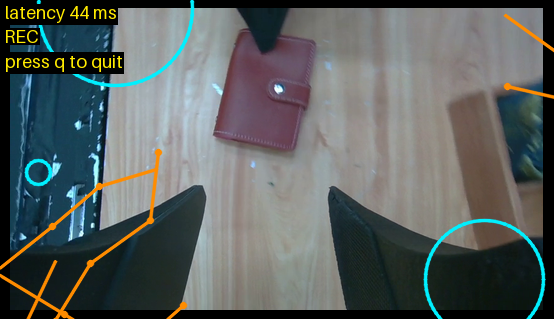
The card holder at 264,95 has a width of 7.8 cm.
